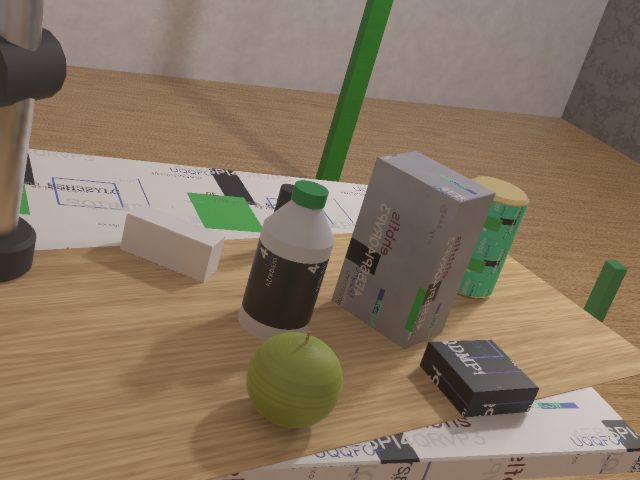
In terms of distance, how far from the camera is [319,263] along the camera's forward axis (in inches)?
29.80

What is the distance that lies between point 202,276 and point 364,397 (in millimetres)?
202

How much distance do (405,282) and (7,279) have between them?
351 millimetres

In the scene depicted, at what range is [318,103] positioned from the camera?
368.8cm

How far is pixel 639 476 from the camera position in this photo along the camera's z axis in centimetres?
186.9

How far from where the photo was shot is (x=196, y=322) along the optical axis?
30.57 inches

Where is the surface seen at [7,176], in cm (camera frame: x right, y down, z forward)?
(-25.4, -5.2, 71.8)

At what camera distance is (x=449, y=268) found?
818 millimetres

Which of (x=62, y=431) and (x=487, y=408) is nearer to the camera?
(x=62, y=431)

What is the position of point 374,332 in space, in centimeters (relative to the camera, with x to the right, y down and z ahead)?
(5.2, 8.8, 84.5)

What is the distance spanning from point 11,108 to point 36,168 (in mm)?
286

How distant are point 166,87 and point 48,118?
0.672 meters

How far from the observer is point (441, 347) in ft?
2.617

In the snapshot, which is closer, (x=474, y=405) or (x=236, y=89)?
(x=474, y=405)

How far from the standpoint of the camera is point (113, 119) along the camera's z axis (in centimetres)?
289.1

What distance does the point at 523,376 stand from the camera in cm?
79.1
